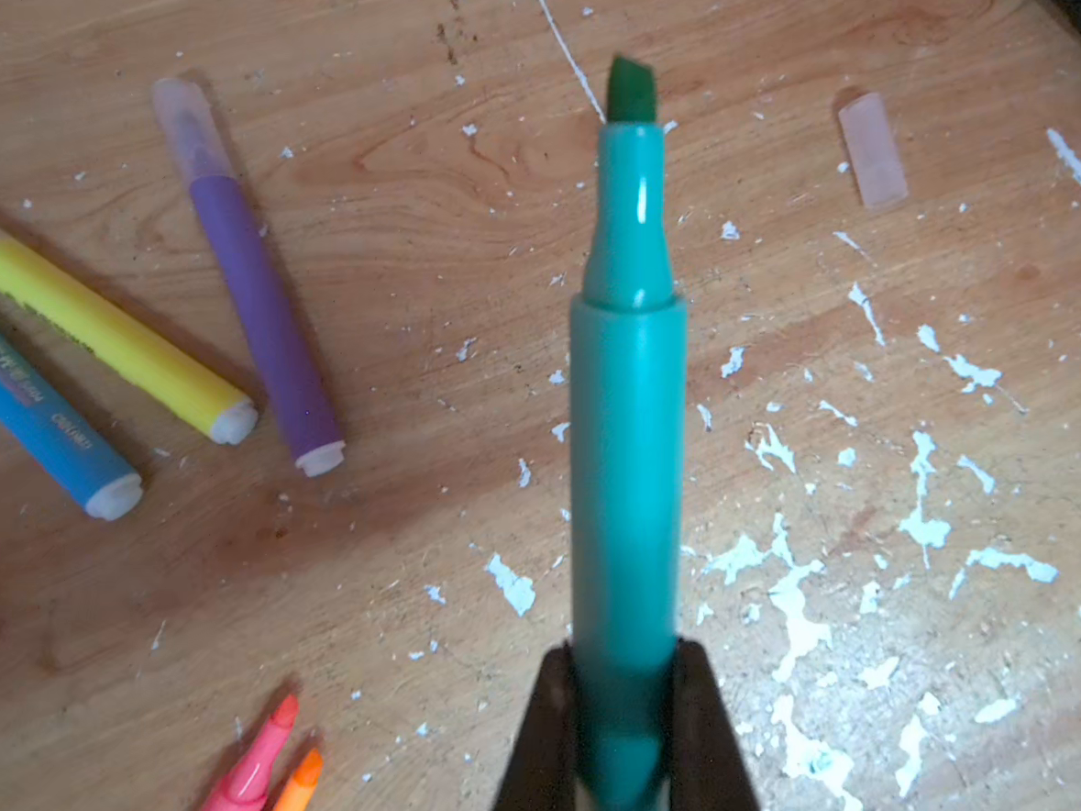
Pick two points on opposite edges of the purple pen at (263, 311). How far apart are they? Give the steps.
True size: about 13.6 cm
Endpoints: (172, 79), (326, 471)
Size in pixels = sqrt((326 - 172)^2 + (471 - 79)^2) = 421 px
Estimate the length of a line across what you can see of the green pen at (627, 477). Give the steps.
True size: about 1.4 cm
Endpoints: (571, 477), (682, 478)
Size in pixels = sqrt((682 - 571)^2 + (478 - 477)^2) = 111 px
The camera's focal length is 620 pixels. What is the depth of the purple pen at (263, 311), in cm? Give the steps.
Distance = focal length * true size / size in pixels = 620 * 13.6 / 421 = 20.0 cm
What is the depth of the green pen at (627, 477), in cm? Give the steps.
Distance = focal length * true size / size in pixels = 620 * 1.4 / 111 = 7.8 cm
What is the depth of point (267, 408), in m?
0.205
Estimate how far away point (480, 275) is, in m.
0.217
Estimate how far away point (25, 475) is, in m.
0.198
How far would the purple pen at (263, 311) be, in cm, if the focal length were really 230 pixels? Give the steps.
Distance = focal length * true size / size in pixels = 230 * 13.6 / 421 = 7.4 cm
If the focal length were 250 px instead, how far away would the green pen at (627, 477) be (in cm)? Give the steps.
Distance = focal length * true size / size in pixels = 250 * 1.4 / 111 = 3.2 cm
